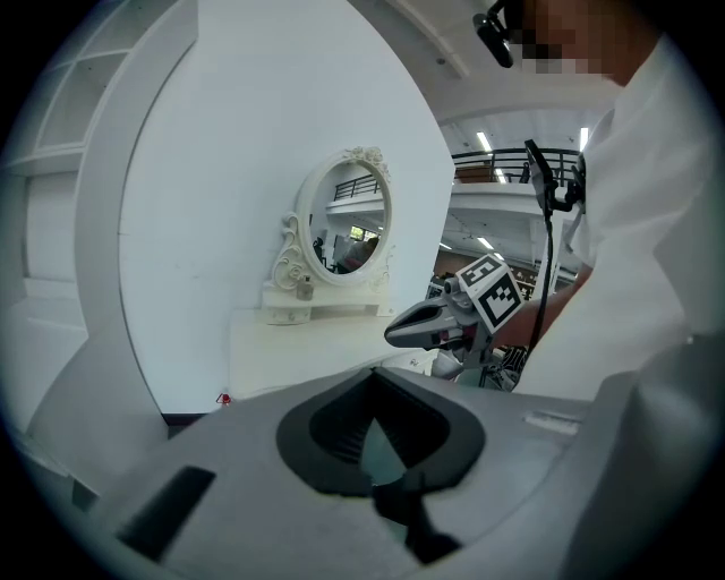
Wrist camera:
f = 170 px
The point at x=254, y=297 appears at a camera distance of 682 millimeters.
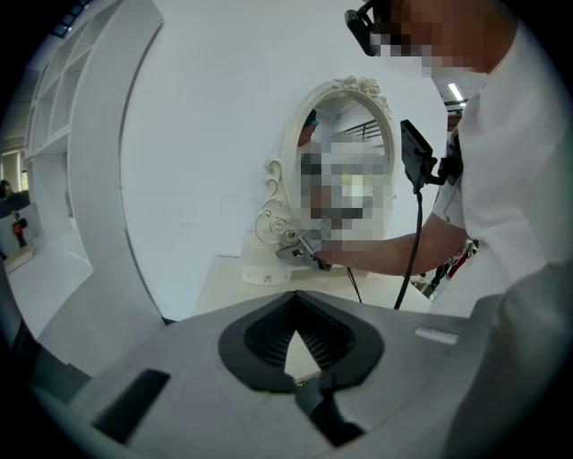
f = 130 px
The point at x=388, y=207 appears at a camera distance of 570 millimeters.
